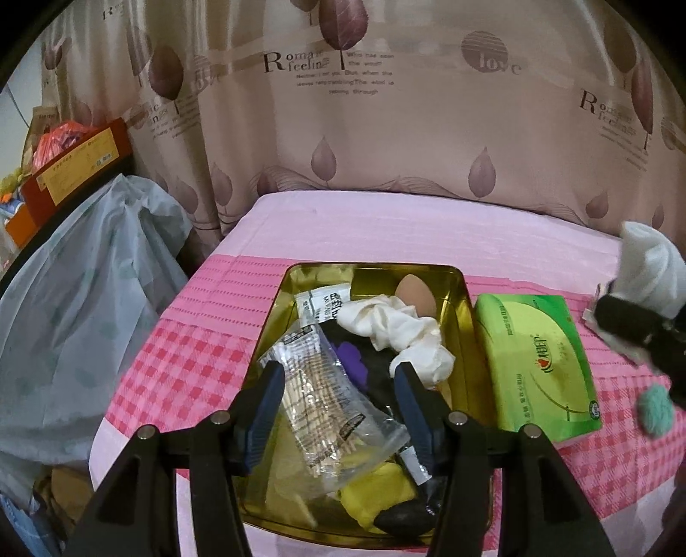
- I'd like the distance from the camera to pixel (369,223). In centimetres, please. No need to be exact.
- 39cm
- I'd like the distance from the camera to pixel (319,465). In centimetres, please. No need to be exact.
- 14cm
- I'd like the distance from the camera to pixel (145,177). In centimetres, please. No need to be exact.
- 56cm
